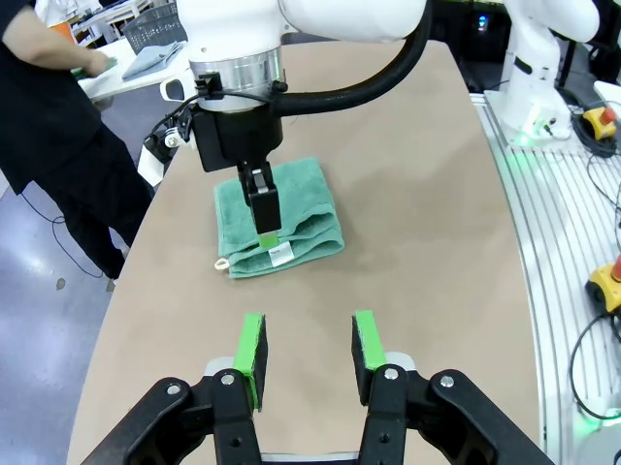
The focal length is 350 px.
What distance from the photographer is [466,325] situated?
0.39 m

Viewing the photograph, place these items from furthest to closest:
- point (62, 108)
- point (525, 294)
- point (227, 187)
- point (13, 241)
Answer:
1. point (13, 241)
2. point (62, 108)
3. point (227, 187)
4. point (525, 294)

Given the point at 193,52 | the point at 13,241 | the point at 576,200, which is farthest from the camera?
the point at 13,241

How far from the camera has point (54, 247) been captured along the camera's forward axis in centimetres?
185.5

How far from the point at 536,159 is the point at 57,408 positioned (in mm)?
2098

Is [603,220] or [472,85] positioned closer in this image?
[603,220]

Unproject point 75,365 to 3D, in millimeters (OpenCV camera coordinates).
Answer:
(-1140, 618, 1368)

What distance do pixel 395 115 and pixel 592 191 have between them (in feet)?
1.69

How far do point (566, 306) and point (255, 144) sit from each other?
582 mm

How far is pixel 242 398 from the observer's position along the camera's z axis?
8.8 centimetres

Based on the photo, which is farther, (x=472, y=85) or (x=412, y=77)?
(x=472, y=85)

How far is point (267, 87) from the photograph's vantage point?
11.61 inches

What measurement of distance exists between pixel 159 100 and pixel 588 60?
398.3cm

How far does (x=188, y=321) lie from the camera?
44.7 centimetres

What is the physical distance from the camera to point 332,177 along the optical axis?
55.9 cm

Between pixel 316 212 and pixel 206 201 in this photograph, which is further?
pixel 206 201

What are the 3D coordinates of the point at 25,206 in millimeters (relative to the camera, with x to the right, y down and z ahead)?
(-2327, -264, 2211)

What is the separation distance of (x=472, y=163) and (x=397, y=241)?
210 mm

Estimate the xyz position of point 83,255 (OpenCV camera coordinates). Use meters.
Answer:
(-1.318, 0.095, 1.767)

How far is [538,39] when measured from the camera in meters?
0.56

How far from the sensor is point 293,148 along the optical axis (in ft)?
2.01

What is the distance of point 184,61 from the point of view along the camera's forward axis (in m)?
0.97

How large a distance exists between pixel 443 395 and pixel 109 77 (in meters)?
1.40
